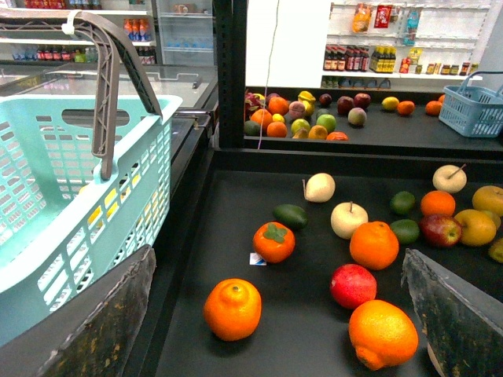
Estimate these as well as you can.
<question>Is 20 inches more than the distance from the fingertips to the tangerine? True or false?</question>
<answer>true</answer>
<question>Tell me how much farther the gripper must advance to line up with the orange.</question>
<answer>Roughly 7.8 inches.</answer>
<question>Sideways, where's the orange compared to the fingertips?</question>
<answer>Looks like 7.0 inches to the right.</answer>
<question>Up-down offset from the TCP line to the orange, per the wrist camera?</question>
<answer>12.6 inches down in the wrist view.</answer>
